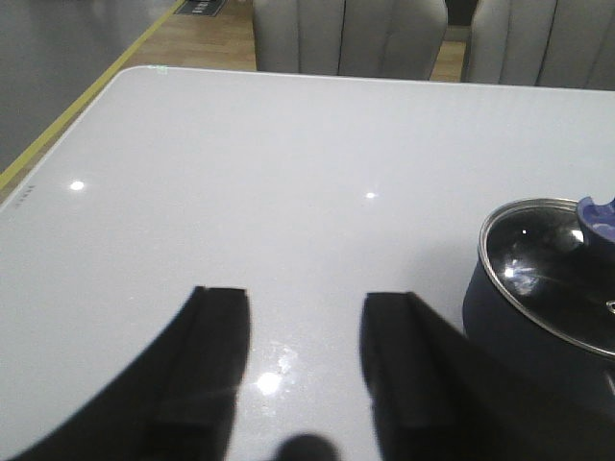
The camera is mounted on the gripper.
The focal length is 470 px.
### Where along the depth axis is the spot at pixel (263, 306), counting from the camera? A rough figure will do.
0.44 m

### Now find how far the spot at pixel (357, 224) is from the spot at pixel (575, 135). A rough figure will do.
0.41 m

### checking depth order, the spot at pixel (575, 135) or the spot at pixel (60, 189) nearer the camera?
The spot at pixel (60, 189)

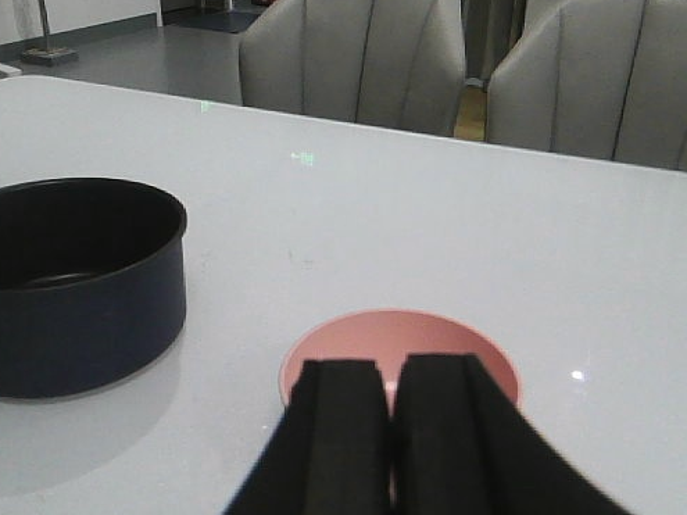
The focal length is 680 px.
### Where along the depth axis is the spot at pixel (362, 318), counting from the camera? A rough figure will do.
0.43 m

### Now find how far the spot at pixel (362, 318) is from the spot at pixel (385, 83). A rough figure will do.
0.93 m

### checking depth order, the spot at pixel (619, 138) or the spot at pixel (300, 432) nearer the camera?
The spot at pixel (300, 432)

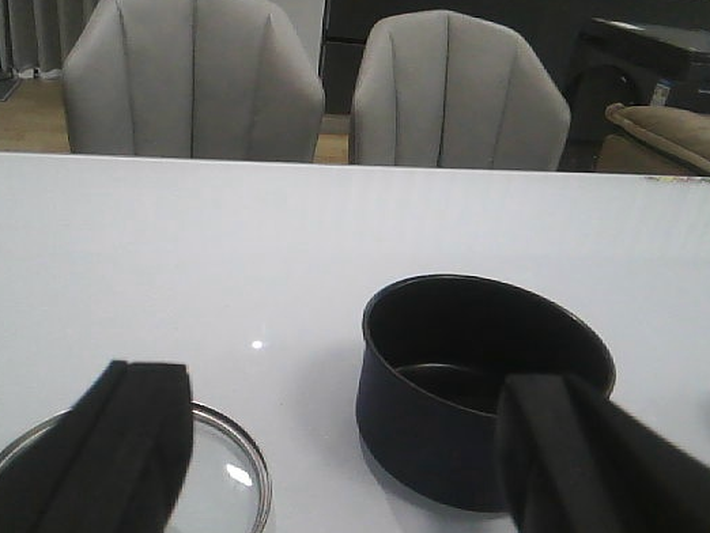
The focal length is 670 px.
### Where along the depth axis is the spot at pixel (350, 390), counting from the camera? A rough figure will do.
0.52 m

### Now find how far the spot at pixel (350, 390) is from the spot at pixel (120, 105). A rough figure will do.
0.81 m

